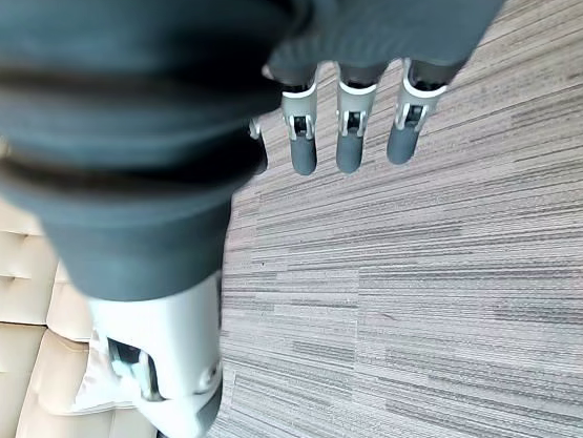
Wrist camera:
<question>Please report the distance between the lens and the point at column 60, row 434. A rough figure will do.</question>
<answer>98 cm.</answer>
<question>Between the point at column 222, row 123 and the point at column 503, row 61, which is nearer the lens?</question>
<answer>The point at column 222, row 123.</answer>
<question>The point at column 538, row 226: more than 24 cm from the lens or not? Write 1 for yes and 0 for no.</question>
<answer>1</answer>
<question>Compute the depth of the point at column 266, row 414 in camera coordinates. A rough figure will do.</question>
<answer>85 cm.</answer>
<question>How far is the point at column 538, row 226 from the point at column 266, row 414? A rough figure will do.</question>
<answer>75 cm.</answer>
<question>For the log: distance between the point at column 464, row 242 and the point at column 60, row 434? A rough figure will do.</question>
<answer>126 cm.</answer>
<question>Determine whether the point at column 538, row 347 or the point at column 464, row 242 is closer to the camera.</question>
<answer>The point at column 538, row 347.</answer>
